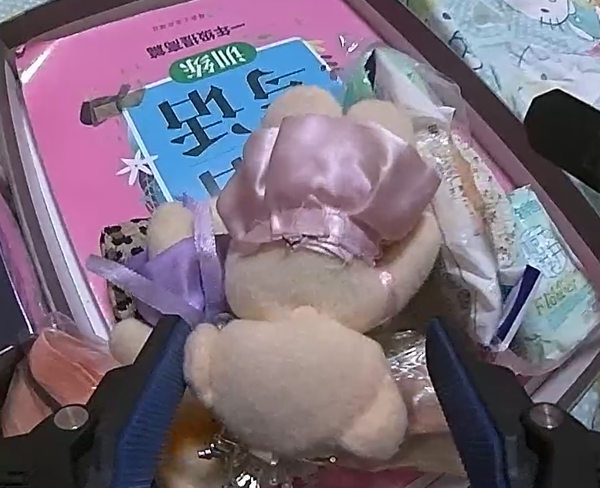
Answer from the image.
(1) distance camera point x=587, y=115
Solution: 107 millimeters
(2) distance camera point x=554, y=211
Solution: 222 millimeters
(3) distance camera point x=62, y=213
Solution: 195 millimeters
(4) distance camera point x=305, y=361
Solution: 112 millimeters
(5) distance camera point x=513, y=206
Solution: 195 millimeters
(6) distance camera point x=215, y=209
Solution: 151 millimeters
